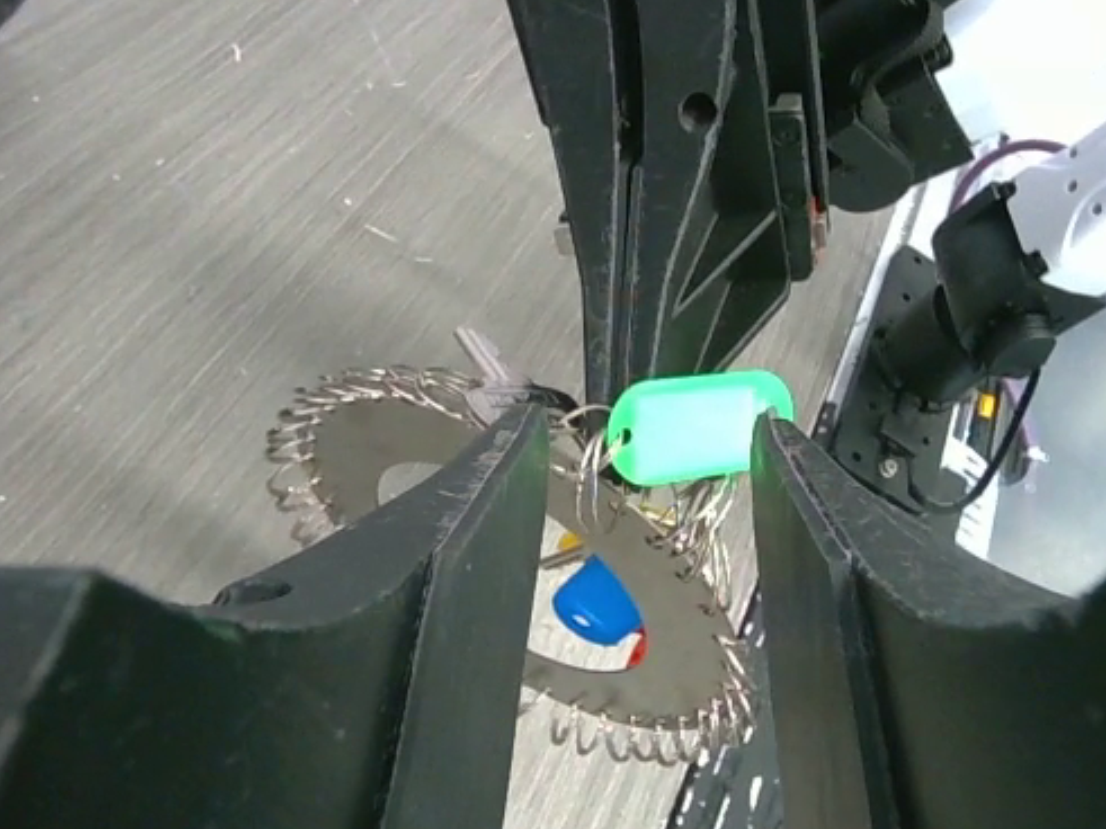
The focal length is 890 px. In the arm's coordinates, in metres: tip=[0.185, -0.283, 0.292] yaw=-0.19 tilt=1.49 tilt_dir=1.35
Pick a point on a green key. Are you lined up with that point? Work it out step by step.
Green key: at (674, 429)
Going straight down, the gripper lands at: (391, 721)
Error right in the picture ≈ 0.017 m
Error up in the picture ≈ 0.017 m
Picture right, in the arm's axes = (cos(yaw), sin(yaw)) = (cos(-0.19), sin(-0.19)) = (0.982, -0.189)
Picture up, in the arm's axes = (-sin(yaw), cos(yaw)) = (0.189, 0.982)
Move = error right · picture right + error up · picture up = 0.017 · (0.982, -0.189) + 0.017 · (0.189, 0.982) = (0.020, 0.013) m
Target = tip + move = (0.185, -0.283) + (0.020, 0.013) = (0.205, -0.270) m
Length of the move = √(0.020² + 0.013²) = 0.024 m
Lined up (within 0.02 m)? 0.024 ≥ 0.02, so no
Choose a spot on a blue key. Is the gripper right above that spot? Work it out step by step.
Blue key: at (595, 604)
Going straight down, the gripper lands at: (391, 721)
Error right in the picture ≈ 0.021 m
Error up in the picture ≈ -0.003 m
Picture right, in the arm's axes = (cos(yaw), sin(yaw)) = (cos(-0.19), sin(-0.19)) = (0.982, -0.189)
Picture up, in the arm's axes = (-sin(yaw), cos(yaw)) = (0.189, 0.982)
Move = error right · picture right + error up · picture up = 0.021 · (0.982, -0.189) + (-0.003) · (0.189, 0.982) = (0.020, -0.007) m
Target = tip + move = (0.185, -0.283) + (0.020, -0.007) = (0.205, -0.290) m
Length of the move = √(0.020² + (-0.007)²) = 0.021 m
Lined up (within 0.02 m)? 0.021 ≥ 0.02, so no
